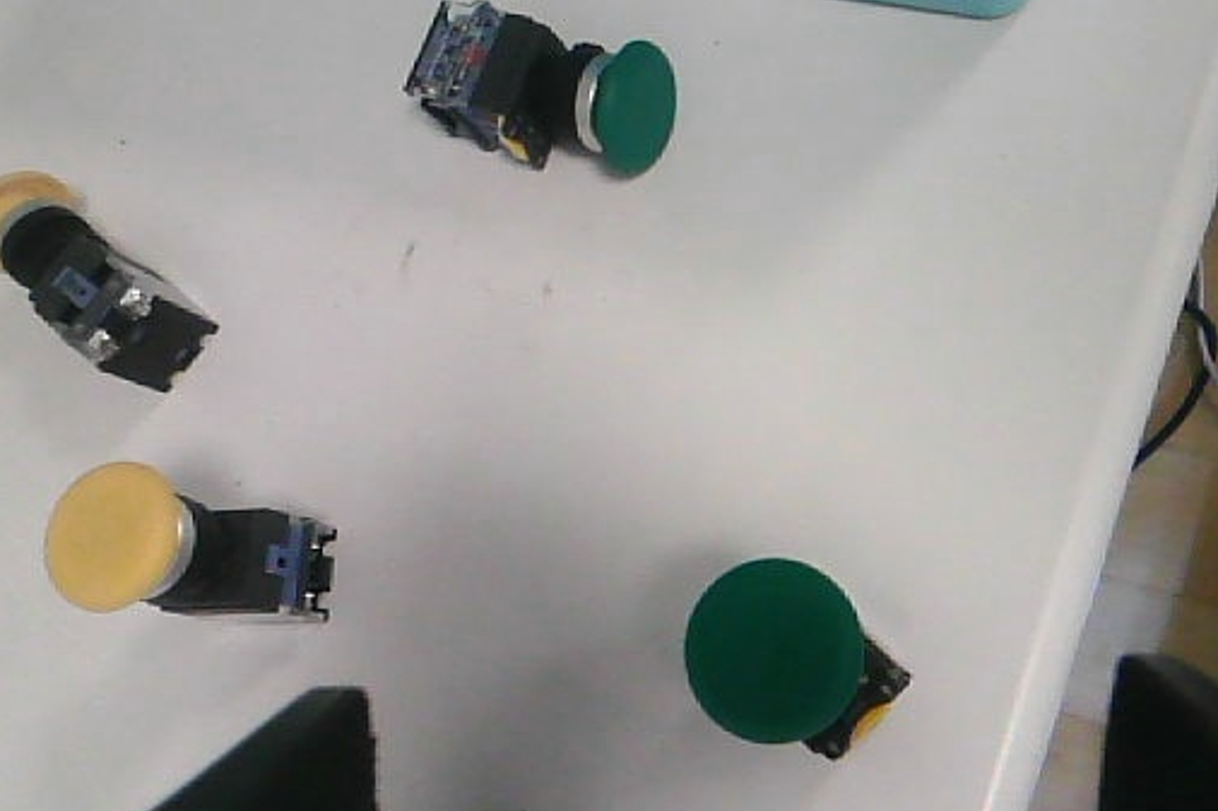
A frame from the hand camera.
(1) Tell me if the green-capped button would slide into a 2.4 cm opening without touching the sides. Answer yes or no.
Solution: no
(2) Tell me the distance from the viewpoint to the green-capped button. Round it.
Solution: About 24 cm from the camera.
